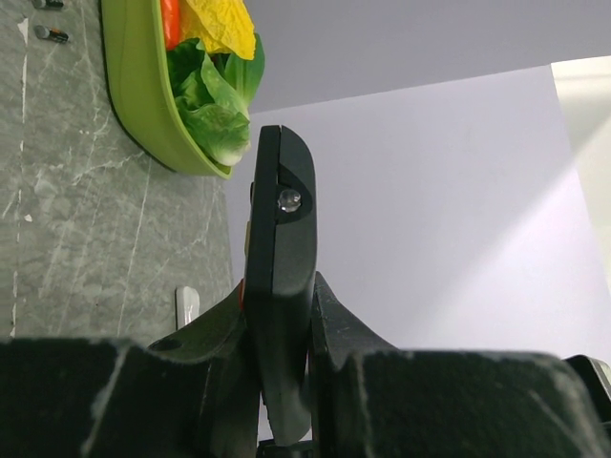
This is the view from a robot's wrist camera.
<question>What distance separates the surface at (x=25, y=280) from the camera? No need to be exact. Use a full sentence.</question>
<answer>The surface at (x=25, y=280) has a depth from the camera of 267 mm.</answer>
<question>What distance separates the surface at (x=478, y=38) from the camera? No need to be exact. Use a full sentence.</question>
<answer>The surface at (x=478, y=38) has a depth from the camera of 840 mm.</answer>
<question>What distance separates the surface at (x=331, y=223) from the camera? No need to be exact. Use a full sentence.</question>
<answer>The surface at (x=331, y=223) has a depth from the camera of 909 mm.</answer>
<question>What distance separates the surface at (x=555, y=372) from the camera? No need to be exact. Use a full sentence.</question>
<answer>The surface at (x=555, y=372) has a depth from the camera of 33 mm.</answer>
<question>What distance separates the surface at (x=46, y=91) from the camera? No need to be exact. Use a full sentence.</question>
<answer>The surface at (x=46, y=91) has a depth from the camera of 321 mm.</answer>
<question>What distance separates the surface at (x=565, y=354) from the camera? No need to be exact. Use a full sentence.</question>
<answer>The surface at (x=565, y=354) has a depth from the camera of 819 mm.</answer>
